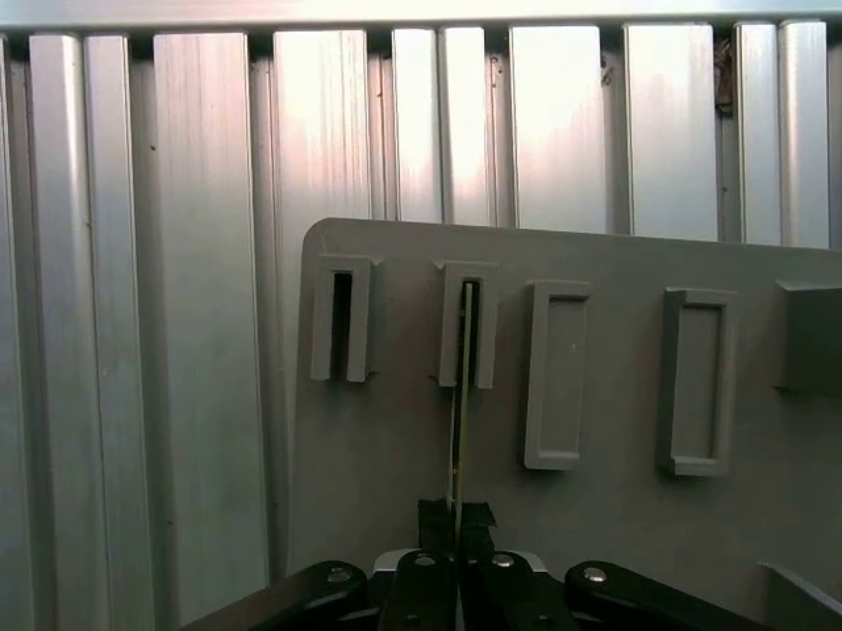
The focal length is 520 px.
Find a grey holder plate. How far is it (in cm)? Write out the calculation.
Location: (647, 437)
Edges: (562, 572), (584, 235)
Size in the image = sqrt((584 - 562)**2 + (572 - 235)**2) = 338 px
Actual size ~ 11.1 cm
Distance = focal length * actual size / size in the image = 520 * 11.1 / 338 = 17.1 cm
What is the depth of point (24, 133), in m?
0.173
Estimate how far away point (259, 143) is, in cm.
17.8
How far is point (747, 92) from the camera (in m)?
0.179
